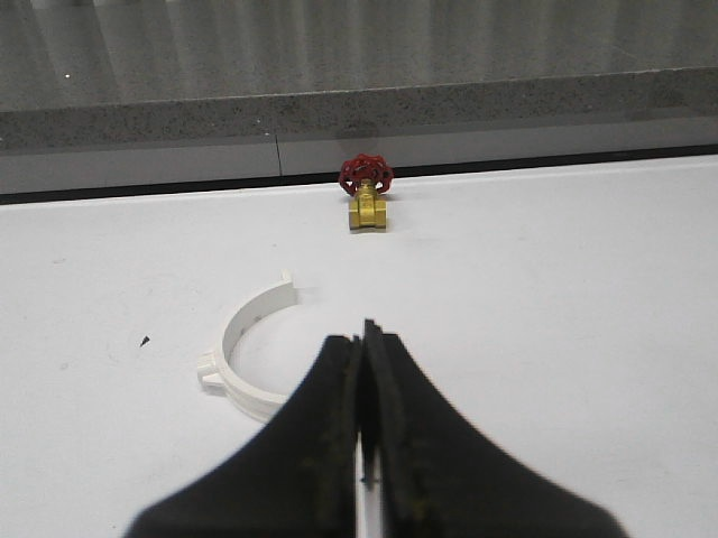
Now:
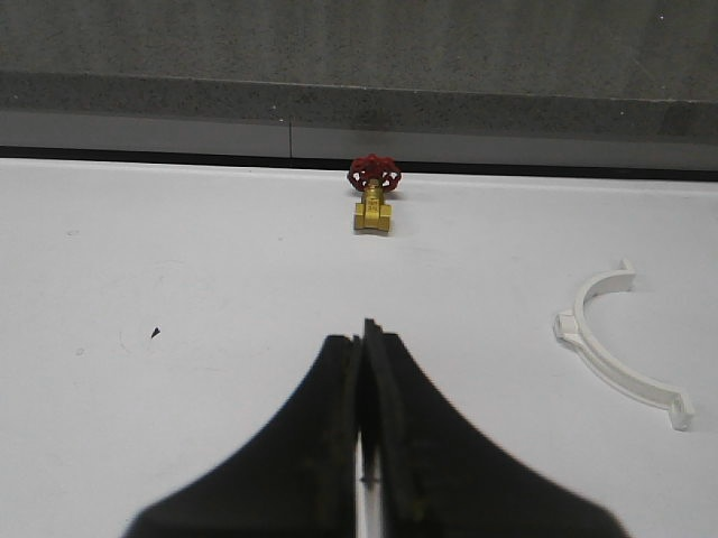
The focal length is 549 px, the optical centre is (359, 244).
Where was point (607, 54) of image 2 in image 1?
[584, 43]
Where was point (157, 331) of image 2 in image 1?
[147, 339]
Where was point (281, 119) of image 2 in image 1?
[266, 133]
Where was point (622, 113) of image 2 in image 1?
[608, 89]
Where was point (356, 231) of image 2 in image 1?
[352, 231]
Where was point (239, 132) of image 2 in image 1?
[226, 154]
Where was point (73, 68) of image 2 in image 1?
[56, 104]
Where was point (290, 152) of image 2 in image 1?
[279, 171]
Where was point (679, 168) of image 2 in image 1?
[677, 144]
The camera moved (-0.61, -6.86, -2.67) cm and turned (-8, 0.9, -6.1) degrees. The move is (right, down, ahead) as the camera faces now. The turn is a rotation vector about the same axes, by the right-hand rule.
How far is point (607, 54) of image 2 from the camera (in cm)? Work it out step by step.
Match in image 1: (584, 43)
Lens distortion: small
Corrected for the turn = (584, 43) rotated by (8, -0.9, 6.1) degrees = (613, -21)
Disparity in y = -21 - 54 = -75 px
Pixels from centre = -21 - 244 = -265 px
Depth = (focal length * move down - pixels from centre * move ahead) / disparity = (549 * (-6.86) - (-265) * (-2.67)) / (-75) = (-3766.14 - 707.55) / (-75) = -4473.69 / (-75) = 59.6 cm
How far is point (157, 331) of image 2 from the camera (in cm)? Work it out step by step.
Match in image 1: (147, 339)
Lens distortion: small
Corrected for the turn = (147, 339) rotated by (8, -0.9, 6.1) degrees = (135, 239)
Disparity in y = 239 - 331 = -92 px
Pixels from centre = 239 - 244 = -5 px
Depth = (focal length * move down - pixels from centre * move ahead) / disparity = (549 * (-6.86) - (-5) * (-2.67)) / (-92) = (-3766.14 - 13.35) / (-92) = -3779.49 / (-92) = 41.1 cm
